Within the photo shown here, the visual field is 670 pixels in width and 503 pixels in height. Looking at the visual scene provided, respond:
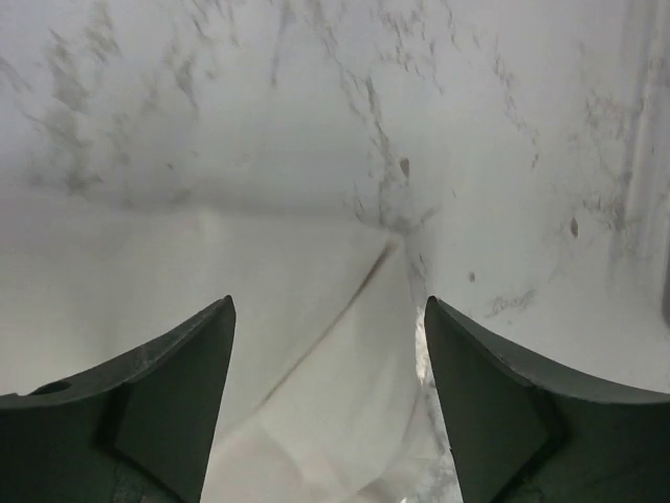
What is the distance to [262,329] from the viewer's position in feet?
1.042

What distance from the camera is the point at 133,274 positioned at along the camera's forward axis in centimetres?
32.9

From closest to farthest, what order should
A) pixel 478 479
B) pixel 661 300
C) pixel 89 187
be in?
pixel 478 479, pixel 661 300, pixel 89 187

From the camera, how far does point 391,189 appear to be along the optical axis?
0.306 metres

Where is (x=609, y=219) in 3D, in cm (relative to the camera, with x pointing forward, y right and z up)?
(28.9, 19.8, 2.4)

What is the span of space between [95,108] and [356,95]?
214 mm

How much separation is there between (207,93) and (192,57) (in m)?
0.033

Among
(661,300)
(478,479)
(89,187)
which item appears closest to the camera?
(478,479)

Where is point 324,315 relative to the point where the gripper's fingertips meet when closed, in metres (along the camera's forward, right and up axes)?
(0.163, -0.005, -0.027)

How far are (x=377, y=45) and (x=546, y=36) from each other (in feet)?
0.402

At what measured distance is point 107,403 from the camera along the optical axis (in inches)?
2.67

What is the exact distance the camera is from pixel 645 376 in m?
0.287

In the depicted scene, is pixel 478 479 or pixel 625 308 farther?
pixel 625 308

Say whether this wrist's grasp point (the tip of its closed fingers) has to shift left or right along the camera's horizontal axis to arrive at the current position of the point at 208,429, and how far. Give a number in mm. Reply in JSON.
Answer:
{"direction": "left", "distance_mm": 34}

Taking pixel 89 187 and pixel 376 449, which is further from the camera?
pixel 89 187

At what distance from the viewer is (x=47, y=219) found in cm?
33.7

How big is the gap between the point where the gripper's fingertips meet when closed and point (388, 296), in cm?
16.4

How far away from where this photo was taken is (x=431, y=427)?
304mm

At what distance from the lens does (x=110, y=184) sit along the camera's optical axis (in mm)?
331

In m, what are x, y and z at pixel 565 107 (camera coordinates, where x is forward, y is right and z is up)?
(0.292, 0.168, 0.105)

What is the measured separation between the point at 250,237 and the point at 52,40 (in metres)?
0.236

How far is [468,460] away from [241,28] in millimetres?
331

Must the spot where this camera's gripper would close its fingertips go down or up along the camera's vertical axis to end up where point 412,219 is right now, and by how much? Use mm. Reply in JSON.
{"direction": "up", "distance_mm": 45}

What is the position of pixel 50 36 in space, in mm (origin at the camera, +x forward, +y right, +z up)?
(336, -234, 179)

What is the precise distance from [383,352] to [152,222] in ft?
0.686

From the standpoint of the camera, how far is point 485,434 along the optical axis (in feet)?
0.304
